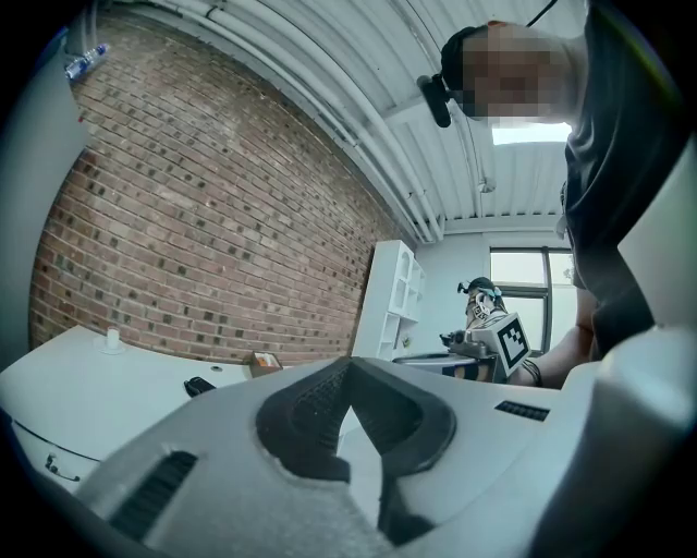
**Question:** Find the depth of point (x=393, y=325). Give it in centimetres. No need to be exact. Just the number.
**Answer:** 142

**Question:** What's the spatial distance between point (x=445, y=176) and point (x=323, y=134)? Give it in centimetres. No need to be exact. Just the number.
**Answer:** 151

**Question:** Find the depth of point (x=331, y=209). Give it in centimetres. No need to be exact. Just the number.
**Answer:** 125

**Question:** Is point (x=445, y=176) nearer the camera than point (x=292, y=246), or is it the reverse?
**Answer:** point (x=292, y=246)

